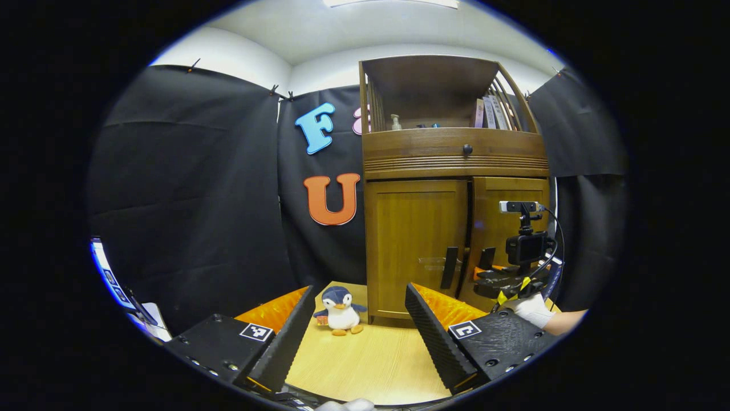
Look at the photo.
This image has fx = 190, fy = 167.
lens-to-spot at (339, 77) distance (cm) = 87.9
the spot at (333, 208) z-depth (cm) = 92.6
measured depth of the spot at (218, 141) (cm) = 58.1
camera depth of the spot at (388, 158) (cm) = 44.8
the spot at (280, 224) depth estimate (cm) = 89.8
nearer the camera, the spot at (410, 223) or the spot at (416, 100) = spot at (410, 223)
